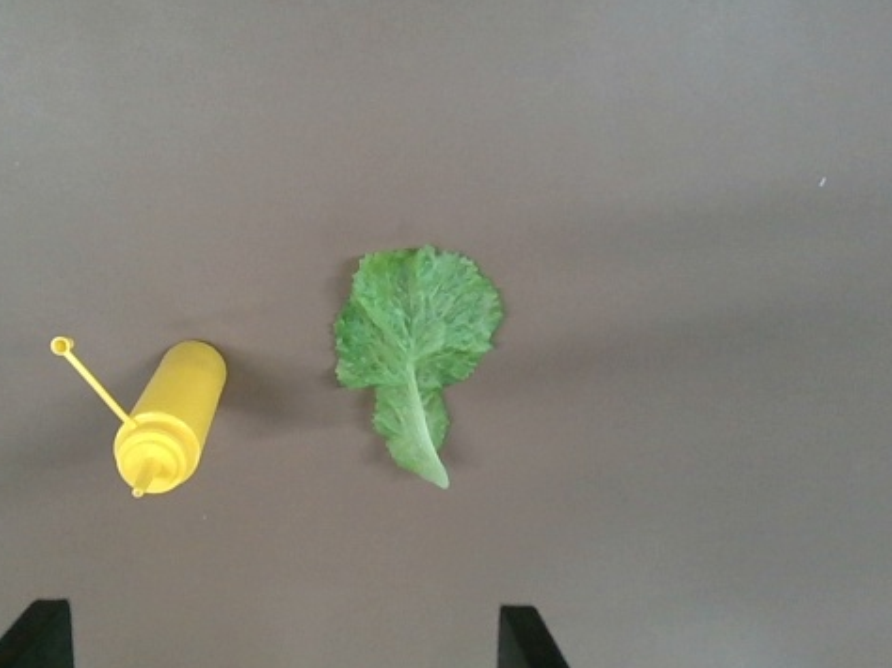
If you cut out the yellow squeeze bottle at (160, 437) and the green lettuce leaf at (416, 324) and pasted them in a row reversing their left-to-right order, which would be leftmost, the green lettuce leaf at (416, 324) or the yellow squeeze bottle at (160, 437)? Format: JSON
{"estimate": "the green lettuce leaf"}
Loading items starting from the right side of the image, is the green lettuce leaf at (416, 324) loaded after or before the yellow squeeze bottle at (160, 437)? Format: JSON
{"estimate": "before"}
